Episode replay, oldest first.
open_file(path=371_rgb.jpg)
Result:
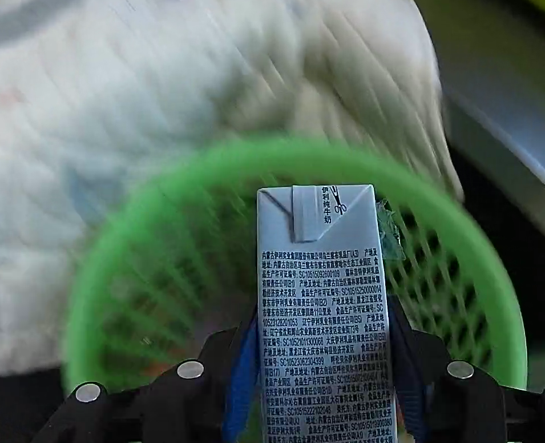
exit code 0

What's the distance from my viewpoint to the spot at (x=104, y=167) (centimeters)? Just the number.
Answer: 18.9
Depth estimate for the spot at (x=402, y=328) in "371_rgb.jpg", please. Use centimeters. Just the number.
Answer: 9.2
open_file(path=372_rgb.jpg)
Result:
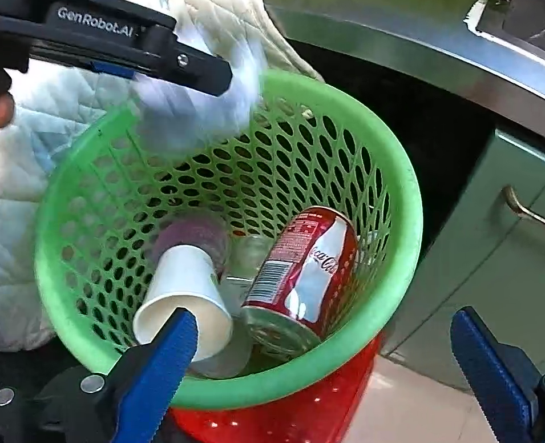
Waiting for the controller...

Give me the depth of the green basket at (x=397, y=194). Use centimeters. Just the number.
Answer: 21.2
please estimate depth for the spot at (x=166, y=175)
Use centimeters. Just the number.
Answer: 35.1
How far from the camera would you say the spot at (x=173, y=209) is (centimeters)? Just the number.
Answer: 37.4
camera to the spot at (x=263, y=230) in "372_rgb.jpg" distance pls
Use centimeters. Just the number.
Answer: 43.6
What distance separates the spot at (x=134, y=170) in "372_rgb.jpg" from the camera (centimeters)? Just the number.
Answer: 31.1
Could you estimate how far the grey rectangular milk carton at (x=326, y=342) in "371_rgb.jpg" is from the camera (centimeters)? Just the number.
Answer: 9.8
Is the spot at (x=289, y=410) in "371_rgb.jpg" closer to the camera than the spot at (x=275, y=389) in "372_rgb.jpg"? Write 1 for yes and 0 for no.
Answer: 1
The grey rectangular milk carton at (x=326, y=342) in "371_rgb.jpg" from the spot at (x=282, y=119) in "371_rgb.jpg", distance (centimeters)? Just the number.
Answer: 22.5
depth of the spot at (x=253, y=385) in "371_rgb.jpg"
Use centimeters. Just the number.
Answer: 9.2
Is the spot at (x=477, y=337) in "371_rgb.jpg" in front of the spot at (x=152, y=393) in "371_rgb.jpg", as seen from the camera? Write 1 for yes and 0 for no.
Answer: 0
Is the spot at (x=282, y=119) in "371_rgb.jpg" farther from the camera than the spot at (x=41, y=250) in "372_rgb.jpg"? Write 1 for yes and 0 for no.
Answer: 1
